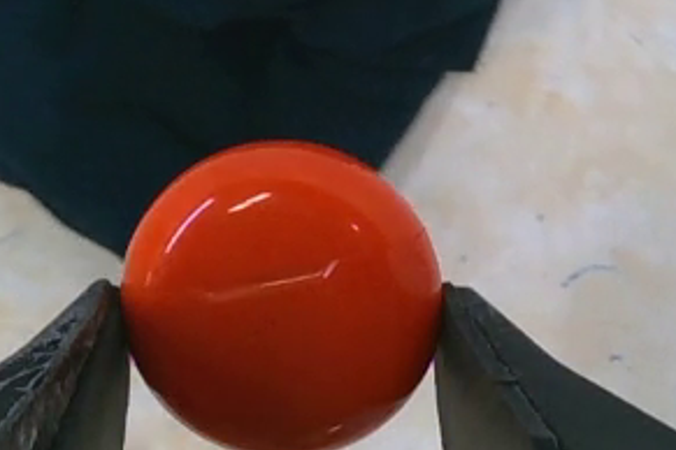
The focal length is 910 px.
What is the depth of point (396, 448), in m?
0.283
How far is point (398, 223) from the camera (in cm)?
13.3
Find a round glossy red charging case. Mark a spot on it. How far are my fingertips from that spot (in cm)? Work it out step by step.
Where the fingertips would meet: pixel (297, 302), depth ≈ 14.9 cm
Round glossy red charging case: pixel (279, 293), depth ≈ 13.1 cm
Ahead = object depth − fingertip depth = 13.1 − 14.9 = -1.8 cm
Right of the fingertips ≈ -0.2 cm
Down from the fingertips ≈ -0.4 cm
Total distance = √(ahead² + right² + down²) = √((-1.8)² + (-0.2)² + (-0.4)²) = 1.9 cm
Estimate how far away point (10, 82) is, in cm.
26.6
